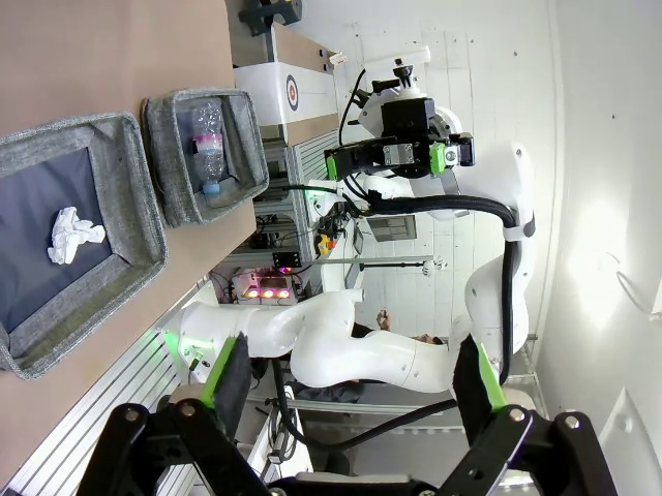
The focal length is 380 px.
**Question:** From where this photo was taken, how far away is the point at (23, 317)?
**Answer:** 12.3 inches.

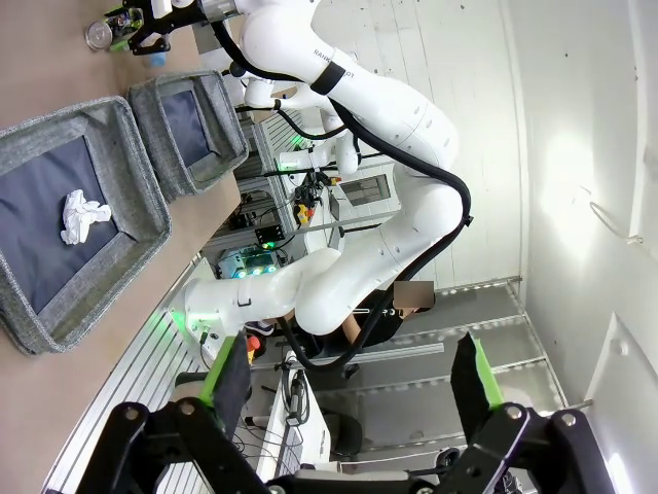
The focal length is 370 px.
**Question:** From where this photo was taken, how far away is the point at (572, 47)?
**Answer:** 67.6 inches.

